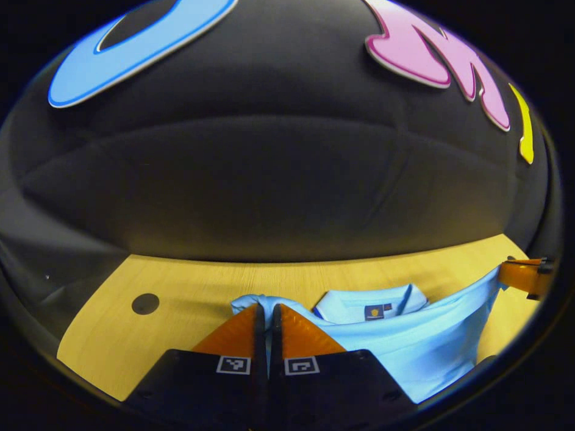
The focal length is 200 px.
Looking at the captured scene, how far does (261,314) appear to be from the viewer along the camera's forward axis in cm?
12.3

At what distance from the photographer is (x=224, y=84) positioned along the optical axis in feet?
0.41

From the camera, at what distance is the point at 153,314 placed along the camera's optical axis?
0.715 ft

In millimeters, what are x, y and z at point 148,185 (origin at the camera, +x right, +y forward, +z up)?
(-170, 193, 43)

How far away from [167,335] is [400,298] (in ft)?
1.17

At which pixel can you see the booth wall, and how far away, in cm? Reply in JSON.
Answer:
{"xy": [259, 177], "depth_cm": 20.0}

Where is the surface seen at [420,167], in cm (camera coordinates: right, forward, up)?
(16.5, 19.3, 6.6)

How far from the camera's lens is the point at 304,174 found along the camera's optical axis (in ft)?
0.66

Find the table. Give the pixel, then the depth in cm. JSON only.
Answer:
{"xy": [174, 299], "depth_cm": 25.5}

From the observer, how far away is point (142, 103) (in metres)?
0.12

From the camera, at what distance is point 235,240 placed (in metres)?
0.29

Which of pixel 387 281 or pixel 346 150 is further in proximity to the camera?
pixel 387 281

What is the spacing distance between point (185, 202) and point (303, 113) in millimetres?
180

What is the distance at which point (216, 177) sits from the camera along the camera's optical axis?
0.20 metres

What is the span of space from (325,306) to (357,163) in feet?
0.71

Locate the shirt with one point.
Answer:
[417,348]

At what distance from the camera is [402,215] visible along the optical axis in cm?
25.9

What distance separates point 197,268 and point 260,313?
259 mm

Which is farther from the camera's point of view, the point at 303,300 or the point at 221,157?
the point at 303,300

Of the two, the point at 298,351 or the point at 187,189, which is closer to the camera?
the point at 298,351
